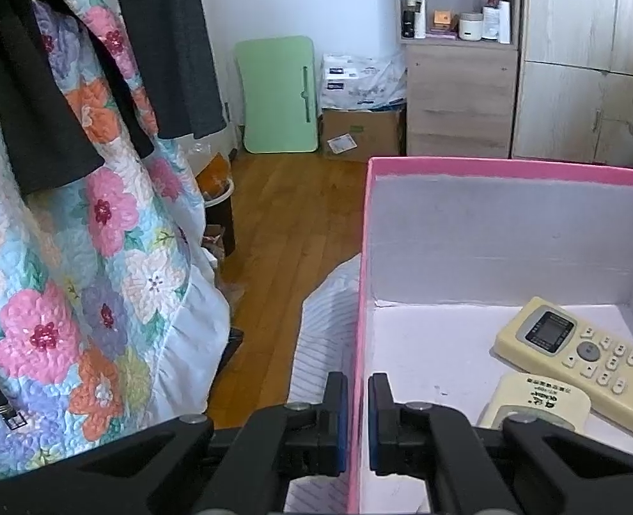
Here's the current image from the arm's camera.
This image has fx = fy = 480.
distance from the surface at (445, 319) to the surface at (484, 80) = 1.72 meters
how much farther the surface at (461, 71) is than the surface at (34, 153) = 1.11 meters
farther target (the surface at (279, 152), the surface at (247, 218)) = the surface at (279, 152)
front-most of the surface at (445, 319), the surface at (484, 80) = the surface at (445, 319)
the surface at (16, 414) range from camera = 0.58 meters
